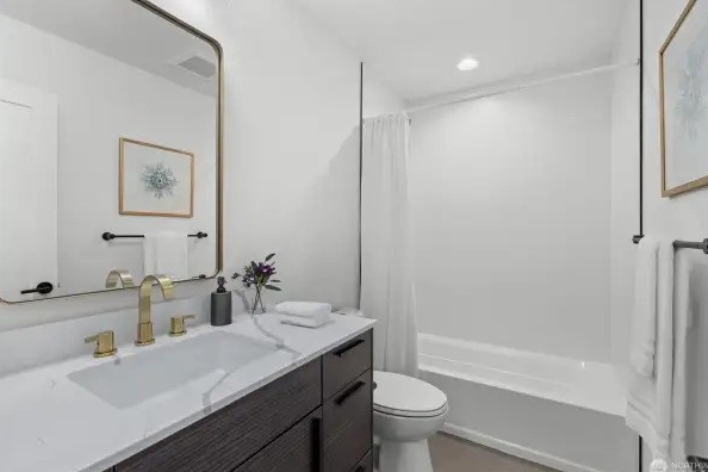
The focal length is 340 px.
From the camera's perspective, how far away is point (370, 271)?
221 centimetres

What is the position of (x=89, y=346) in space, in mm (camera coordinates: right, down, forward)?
(-790, 330, 1019)

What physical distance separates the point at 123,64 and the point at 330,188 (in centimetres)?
121

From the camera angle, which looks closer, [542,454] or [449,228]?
[542,454]

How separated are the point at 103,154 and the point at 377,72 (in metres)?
2.06

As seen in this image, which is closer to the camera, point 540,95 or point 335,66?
point 335,66

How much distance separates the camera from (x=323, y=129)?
2075 millimetres

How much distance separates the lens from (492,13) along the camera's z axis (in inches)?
73.4

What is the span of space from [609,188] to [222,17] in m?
2.59

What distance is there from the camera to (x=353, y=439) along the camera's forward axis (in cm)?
122

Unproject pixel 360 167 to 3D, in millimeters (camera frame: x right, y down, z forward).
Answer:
(47, -482, 2369)

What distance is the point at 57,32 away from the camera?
0.99 metres

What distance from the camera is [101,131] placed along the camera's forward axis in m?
1.07

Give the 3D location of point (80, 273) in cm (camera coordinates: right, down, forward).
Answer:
(-83, 11, 103)

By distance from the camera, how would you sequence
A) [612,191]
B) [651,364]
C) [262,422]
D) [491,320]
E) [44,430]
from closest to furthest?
[44,430] → [262,422] → [651,364] → [612,191] → [491,320]

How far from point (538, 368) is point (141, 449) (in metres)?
2.63

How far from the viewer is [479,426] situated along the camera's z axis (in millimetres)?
2093

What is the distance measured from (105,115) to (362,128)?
1563 millimetres

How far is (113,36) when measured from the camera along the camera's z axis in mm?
1105

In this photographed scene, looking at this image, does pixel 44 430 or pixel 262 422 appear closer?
pixel 44 430

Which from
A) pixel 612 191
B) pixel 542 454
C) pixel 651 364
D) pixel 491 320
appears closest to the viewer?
pixel 651 364

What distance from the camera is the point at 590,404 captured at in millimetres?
1788

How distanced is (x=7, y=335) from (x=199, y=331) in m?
0.49
